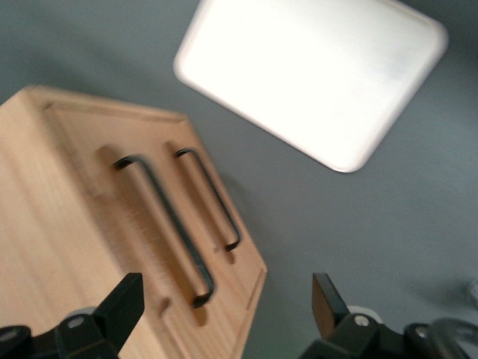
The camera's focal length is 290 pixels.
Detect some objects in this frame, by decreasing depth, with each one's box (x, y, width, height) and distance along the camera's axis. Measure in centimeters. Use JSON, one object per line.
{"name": "white rectangular tray", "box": [175, 0, 272, 172], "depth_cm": 48.9}
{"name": "wooden drawer cabinet", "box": [0, 87, 266, 272], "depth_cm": 25.5}

